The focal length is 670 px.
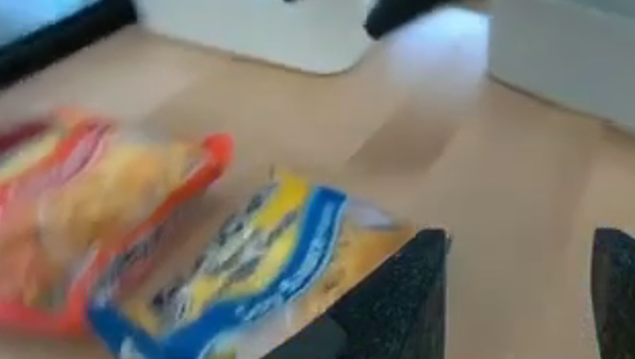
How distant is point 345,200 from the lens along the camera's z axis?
34.4cm

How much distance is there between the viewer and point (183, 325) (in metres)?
0.288

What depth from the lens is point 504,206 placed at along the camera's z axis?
380mm

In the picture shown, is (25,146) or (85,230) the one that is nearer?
(85,230)

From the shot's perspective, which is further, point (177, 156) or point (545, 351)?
point (177, 156)

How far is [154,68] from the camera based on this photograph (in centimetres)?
51.4

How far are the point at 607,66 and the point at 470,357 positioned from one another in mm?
231

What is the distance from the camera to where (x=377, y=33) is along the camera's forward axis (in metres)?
0.276

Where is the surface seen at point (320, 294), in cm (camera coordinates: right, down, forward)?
(0.3, 4.8, 28.9)

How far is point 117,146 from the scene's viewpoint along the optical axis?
36.6 cm

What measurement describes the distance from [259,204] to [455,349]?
0.397ft

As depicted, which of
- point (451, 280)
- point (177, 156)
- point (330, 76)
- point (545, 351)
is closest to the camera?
point (545, 351)

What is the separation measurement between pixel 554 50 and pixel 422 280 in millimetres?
398

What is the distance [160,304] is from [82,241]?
4.8 centimetres

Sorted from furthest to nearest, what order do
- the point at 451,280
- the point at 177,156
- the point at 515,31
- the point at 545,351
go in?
the point at 515,31
the point at 177,156
the point at 451,280
the point at 545,351

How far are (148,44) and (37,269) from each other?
0.275 m

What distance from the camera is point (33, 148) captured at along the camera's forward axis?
0.356 m

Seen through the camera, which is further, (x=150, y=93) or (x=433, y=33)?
(x=433, y=33)

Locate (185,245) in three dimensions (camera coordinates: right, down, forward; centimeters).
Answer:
(-6.5, 3.3, 36.6)

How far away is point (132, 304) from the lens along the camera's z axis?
33.5cm

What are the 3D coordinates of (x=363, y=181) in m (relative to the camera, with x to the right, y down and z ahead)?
(0.029, 0.001, 0.403)

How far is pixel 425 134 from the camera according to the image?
1.445 ft

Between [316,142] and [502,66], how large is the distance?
0.154 m
